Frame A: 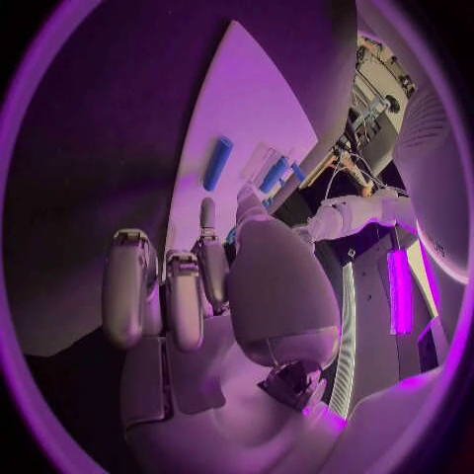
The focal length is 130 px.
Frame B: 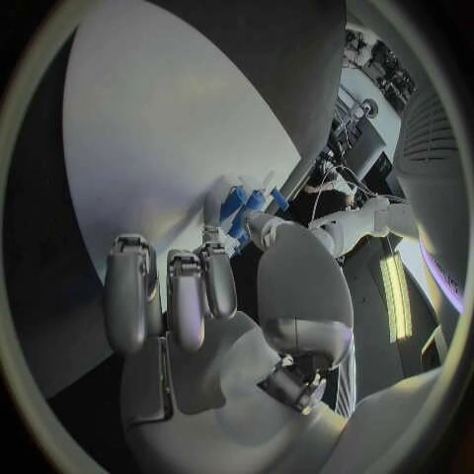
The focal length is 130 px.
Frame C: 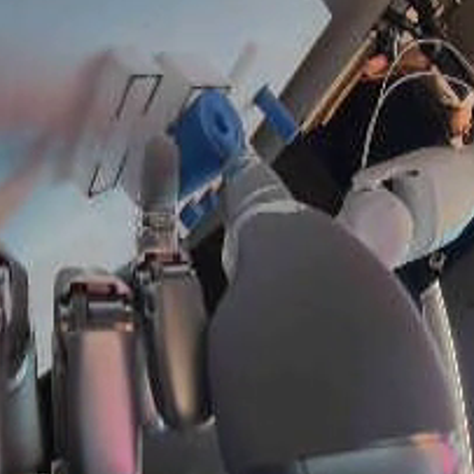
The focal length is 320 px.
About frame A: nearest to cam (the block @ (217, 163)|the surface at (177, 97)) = the surface at (177, 97)
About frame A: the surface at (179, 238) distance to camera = 207 mm
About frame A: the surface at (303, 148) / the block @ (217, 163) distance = 274 mm
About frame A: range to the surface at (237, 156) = 154 mm
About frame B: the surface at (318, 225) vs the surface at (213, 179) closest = the surface at (213, 179)
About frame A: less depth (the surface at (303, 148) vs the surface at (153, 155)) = the surface at (153, 155)
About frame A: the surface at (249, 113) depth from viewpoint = 111 mm
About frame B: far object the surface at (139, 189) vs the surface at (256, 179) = the surface at (256, 179)
